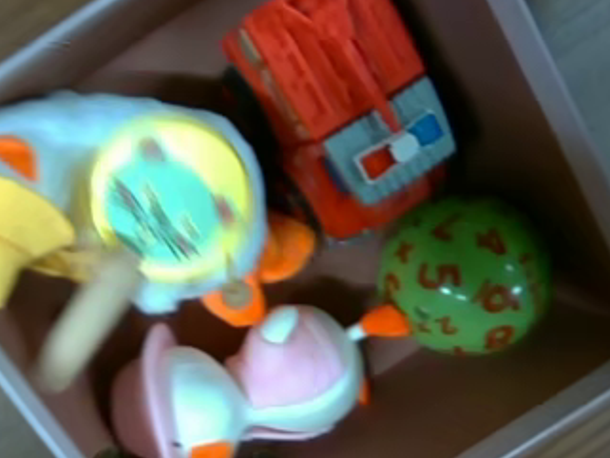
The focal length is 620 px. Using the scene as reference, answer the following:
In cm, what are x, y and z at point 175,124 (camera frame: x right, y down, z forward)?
(-4.0, -3.2, 18.6)

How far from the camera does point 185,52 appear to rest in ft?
0.840

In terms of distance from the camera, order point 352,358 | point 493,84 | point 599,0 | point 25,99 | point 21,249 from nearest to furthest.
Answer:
point 21,249 → point 25,99 → point 493,84 → point 352,358 → point 599,0

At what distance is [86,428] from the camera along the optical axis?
0.204 meters

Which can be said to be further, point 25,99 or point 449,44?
point 449,44

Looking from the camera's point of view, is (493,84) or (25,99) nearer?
(25,99)

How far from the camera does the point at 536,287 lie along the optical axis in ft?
0.782

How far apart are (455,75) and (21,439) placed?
0.238 metres

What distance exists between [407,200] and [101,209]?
11.6 cm

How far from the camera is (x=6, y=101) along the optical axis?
0.185 meters

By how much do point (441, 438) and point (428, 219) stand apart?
8.1 centimetres

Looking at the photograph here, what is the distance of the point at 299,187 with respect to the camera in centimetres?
23.9

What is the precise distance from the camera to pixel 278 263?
25.1 centimetres

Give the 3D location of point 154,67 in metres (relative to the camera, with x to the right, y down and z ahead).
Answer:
(-0.063, -0.067, 0.253)

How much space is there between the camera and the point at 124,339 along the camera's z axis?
0.264 m

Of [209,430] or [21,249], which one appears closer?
[21,249]

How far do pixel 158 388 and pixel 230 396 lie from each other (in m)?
0.028

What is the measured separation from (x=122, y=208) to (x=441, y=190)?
140mm

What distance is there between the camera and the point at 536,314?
0.242 metres

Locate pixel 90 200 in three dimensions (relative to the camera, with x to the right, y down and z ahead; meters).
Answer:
(-0.066, -0.009, 0.182)

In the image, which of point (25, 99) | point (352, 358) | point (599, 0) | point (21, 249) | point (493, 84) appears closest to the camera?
point (21, 249)

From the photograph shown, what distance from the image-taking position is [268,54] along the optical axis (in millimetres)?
202

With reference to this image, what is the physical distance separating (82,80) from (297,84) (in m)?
0.099
